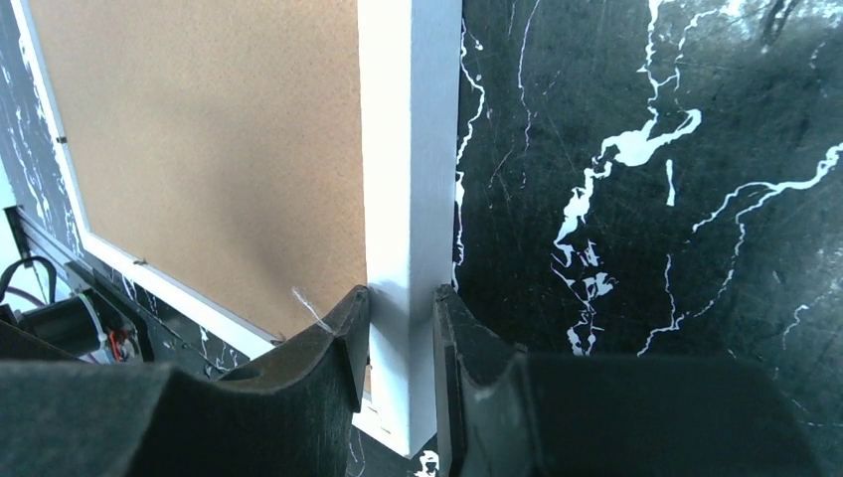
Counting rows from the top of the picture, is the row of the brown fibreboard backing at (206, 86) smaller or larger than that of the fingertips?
The row number is smaller for the brown fibreboard backing at (206, 86).

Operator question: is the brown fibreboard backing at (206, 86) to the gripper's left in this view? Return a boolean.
true

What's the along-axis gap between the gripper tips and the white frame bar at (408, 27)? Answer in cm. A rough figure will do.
4cm ahead.

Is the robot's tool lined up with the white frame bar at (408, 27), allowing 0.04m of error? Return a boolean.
false

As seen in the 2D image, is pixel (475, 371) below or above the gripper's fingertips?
Pixel (475, 371) appears below the gripper's fingertips in the 2D image.

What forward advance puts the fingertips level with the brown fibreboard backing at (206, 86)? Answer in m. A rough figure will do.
The brown fibreboard backing at (206, 86): 0.10m.

